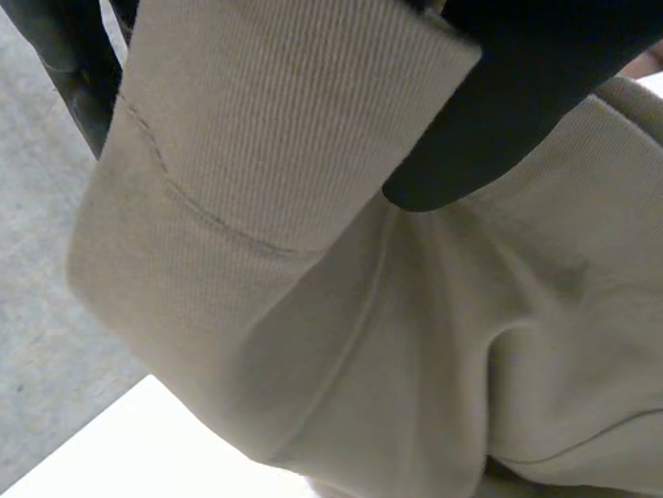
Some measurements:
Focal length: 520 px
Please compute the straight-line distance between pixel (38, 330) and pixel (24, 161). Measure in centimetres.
24.1 cm
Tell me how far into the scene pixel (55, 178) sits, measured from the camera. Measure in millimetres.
718 mm
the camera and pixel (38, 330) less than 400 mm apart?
No
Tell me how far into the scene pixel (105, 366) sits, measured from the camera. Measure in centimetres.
74.7 cm
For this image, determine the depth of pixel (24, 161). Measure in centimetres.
69.7 cm
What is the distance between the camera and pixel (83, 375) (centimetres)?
73.2 cm
